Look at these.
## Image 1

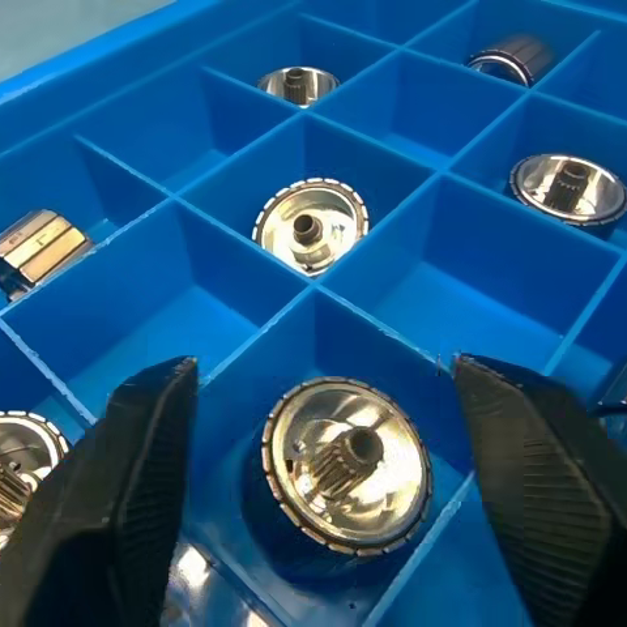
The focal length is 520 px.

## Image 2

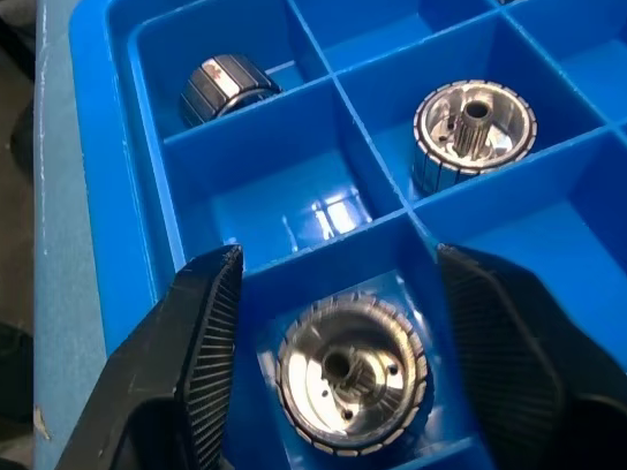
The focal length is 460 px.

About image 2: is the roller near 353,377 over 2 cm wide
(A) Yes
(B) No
A

